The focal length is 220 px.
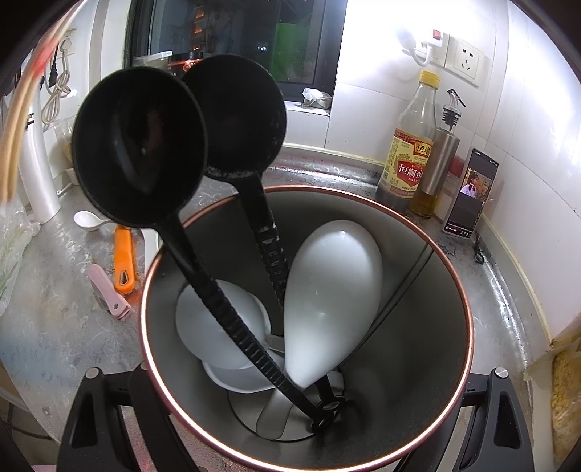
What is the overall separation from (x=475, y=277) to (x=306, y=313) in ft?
1.096

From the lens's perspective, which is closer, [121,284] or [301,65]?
[121,284]

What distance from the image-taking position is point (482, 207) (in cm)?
28.6

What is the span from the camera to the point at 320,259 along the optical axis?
74mm

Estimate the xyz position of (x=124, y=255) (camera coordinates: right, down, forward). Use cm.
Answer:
(-19.4, 0.0, 20.0)

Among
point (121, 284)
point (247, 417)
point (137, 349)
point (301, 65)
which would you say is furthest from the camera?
point (301, 65)

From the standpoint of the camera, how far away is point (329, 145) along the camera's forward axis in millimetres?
383

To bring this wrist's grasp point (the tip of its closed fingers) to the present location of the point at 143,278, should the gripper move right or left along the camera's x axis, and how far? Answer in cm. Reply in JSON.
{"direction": "left", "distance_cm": 16.2}

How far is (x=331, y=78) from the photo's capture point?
351 millimetres

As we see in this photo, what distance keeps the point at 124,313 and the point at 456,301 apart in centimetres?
25.0

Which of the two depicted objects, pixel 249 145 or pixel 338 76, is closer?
pixel 249 145

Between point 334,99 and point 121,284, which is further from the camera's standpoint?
point 334,99

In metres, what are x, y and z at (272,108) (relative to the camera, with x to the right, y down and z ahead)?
(-0.007, -0.048, 0.062)

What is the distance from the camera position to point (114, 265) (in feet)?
0.617

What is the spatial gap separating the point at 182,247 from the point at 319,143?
395 mm

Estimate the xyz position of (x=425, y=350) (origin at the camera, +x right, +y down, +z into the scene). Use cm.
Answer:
(5.6, 4.1, 7.8)

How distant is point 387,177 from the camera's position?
312 mm

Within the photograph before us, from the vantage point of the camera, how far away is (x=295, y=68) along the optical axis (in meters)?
0.368

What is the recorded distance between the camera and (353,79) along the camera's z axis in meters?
0.286

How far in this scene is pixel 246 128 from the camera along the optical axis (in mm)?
63

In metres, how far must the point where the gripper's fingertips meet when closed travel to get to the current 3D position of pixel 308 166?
0.342

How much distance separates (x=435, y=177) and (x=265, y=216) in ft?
1.192

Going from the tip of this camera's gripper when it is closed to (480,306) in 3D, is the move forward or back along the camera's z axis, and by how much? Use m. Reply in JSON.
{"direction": "forward", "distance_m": 0.096}

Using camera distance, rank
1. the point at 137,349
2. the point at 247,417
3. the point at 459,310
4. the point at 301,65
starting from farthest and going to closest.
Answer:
the point at 301,65
the point at 137,349
the point at 247,417
the point at 459,310

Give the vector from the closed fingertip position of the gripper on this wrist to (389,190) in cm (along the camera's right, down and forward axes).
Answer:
(14.6, -13.7, 19.0)

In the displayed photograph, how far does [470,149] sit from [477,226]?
15.7 cm

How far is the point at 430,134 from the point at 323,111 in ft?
0.674
